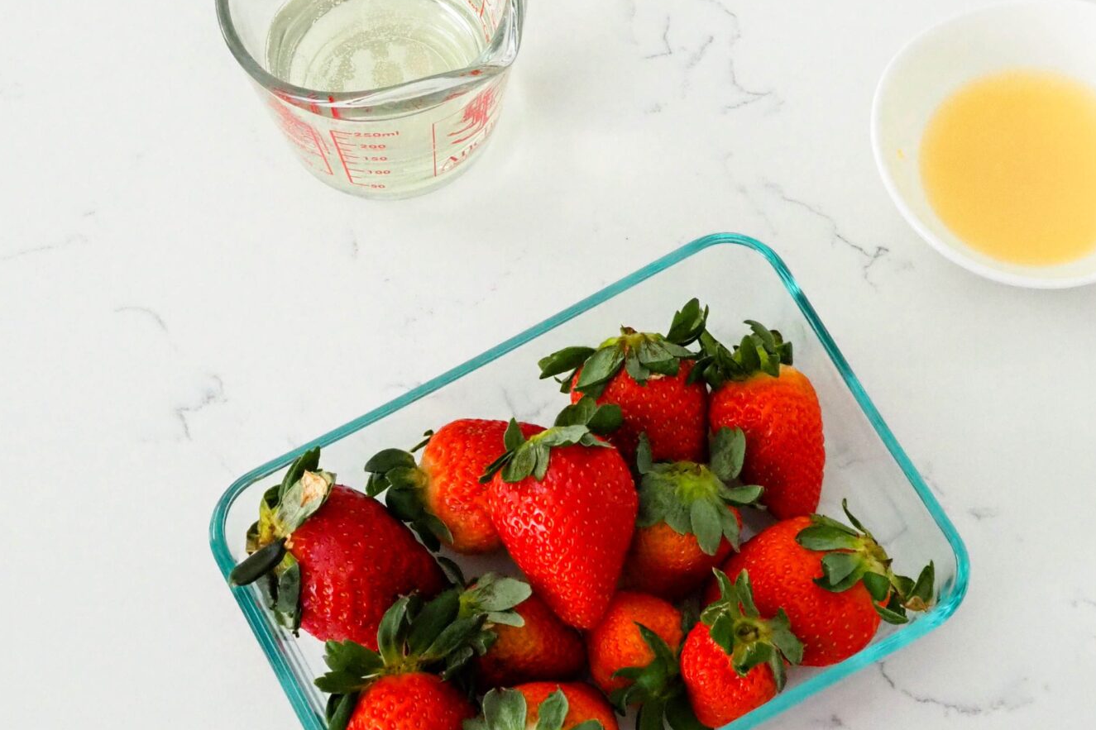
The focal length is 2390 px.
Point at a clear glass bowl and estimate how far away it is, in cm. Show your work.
Location: (524, 391)
Endpoints: (295, 703), (854, 379)
Size in pixels = sqrt((854 - 295)**2 + (703 - 379)**2) = 646 px
True size ~ 18.7 cm
Distance from the camera = focal length * true size / size in pixels = 2390 * 18.7 / 646 = 69.2 cm
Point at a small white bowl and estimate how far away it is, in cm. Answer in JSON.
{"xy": [1087, 61], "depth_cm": 73.7}
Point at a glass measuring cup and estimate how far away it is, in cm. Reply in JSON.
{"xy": [361, 8], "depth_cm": 73.6}
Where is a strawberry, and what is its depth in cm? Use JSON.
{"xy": [411, 703], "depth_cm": 62.0}
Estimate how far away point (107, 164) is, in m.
0.749
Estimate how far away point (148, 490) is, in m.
0.709
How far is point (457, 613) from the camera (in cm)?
63.4
